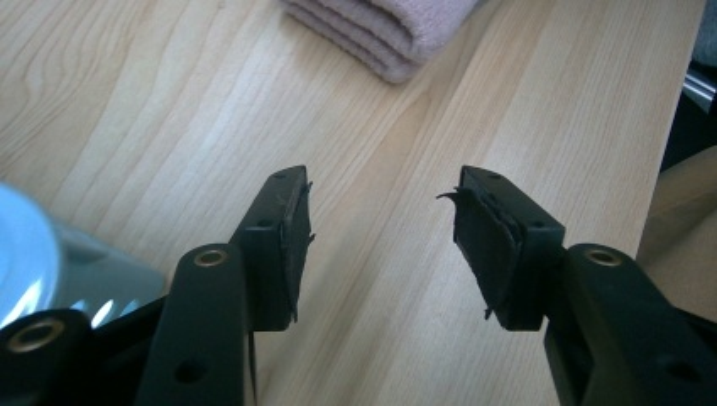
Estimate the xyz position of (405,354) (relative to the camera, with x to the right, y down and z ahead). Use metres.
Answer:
(0.019, 0.061, 0.148)

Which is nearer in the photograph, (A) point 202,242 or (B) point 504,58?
(A) point 202,242

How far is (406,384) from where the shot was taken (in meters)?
0.145

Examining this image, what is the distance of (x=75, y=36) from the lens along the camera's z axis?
17.1cm

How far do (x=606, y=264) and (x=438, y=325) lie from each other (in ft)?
0.303

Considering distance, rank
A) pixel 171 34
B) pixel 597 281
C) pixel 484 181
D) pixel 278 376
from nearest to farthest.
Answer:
pixel 597 281
pixel 484 181
pixel 278 376
pixel 171 34

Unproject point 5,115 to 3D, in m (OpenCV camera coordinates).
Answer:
(-0.152, -0.038, 0.158)

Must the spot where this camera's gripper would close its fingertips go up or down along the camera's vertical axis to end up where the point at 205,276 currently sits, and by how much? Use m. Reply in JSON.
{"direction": "down", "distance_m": 0.019}

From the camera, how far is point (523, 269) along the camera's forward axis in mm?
77

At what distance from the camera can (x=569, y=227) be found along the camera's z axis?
169 mm

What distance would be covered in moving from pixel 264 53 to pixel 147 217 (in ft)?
0.306

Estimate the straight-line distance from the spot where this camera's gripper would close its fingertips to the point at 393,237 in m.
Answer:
0.057

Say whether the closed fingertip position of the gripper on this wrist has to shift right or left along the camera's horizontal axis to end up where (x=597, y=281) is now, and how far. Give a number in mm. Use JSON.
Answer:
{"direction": "right", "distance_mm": 38}

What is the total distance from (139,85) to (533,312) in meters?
0.182

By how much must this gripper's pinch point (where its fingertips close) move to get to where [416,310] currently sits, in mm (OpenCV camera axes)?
(19, 49, 45)

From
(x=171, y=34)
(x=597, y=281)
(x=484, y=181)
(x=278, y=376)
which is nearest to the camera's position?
(x=597, y=281)

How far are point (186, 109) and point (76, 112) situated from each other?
0.047 metres

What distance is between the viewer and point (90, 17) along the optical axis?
17.5 cm

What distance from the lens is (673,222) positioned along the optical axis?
20.8 centimetres

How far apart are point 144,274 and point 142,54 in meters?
0.109

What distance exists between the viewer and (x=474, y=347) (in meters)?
0.151

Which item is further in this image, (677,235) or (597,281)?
(677,235)

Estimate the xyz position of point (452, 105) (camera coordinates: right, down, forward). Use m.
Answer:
(0.046, -0.048, 0.181)

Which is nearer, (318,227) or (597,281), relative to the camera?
(597,281)

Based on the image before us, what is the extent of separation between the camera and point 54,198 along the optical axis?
0.150 m

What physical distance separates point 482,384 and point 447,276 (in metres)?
0.045

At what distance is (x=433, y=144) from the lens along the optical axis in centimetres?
17.4
